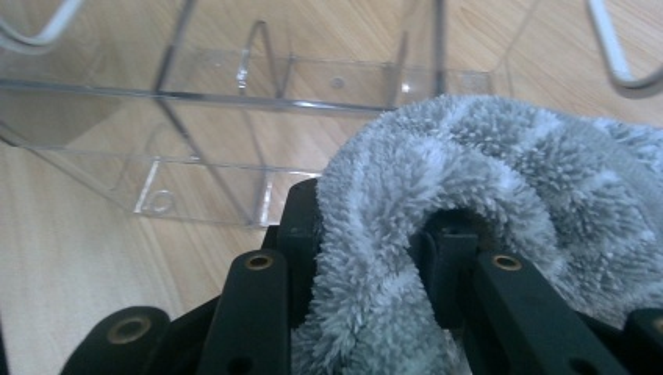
the point at <205, 330> camera distance (centimeters) ... 7
the point at <38, 132> distance to camera (centimeters) ... 24
camera proximity the point at <580, 189> vs the point at <143, 41> ... point at <580, 189>
